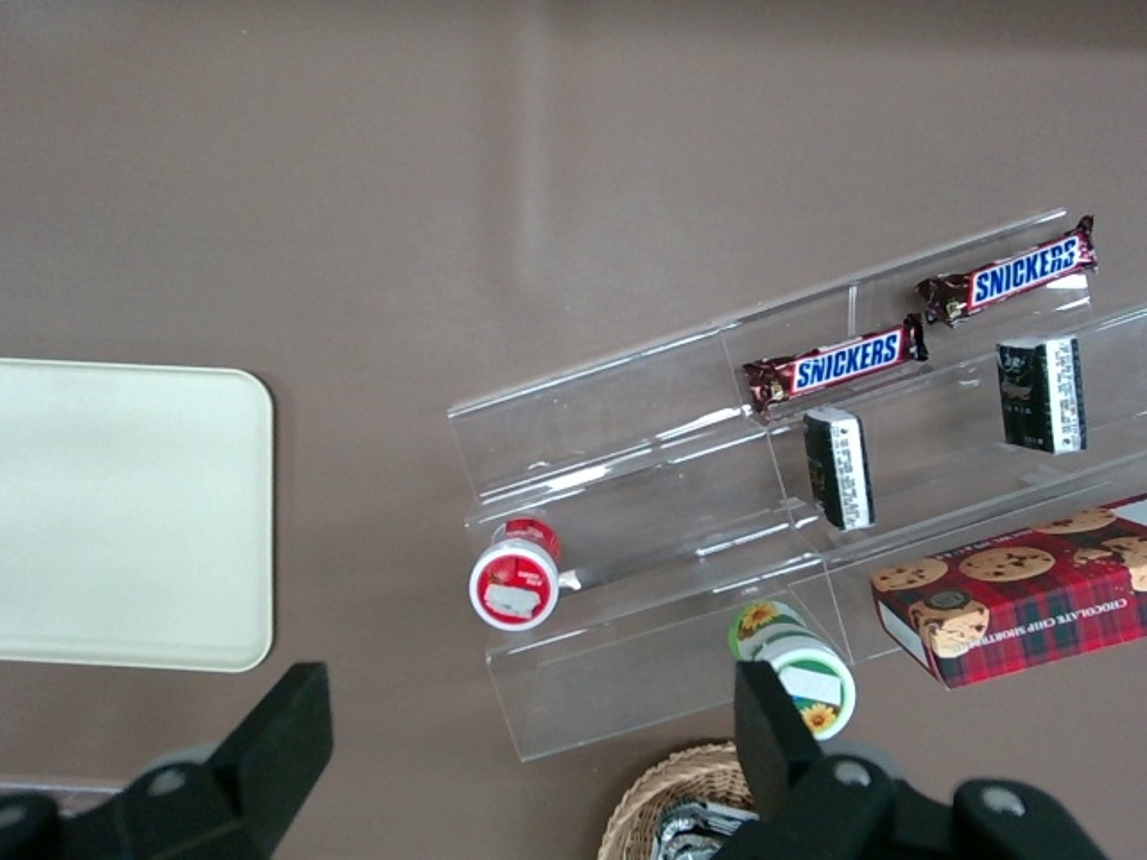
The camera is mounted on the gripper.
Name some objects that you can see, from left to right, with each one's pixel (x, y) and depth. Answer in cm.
- red white bottle: [515, 583]; 43.0 cm
- clear plastic organizer: [674, 506]; 58.9 cm
- wicker basket: [712, 773]; 60.5 cm
- chocolate bar: [771, 380]; 50.8 cm
- small black box: [834, 439]; 43.6 cm
- small black box: [1040, 380]; 42.7 cm

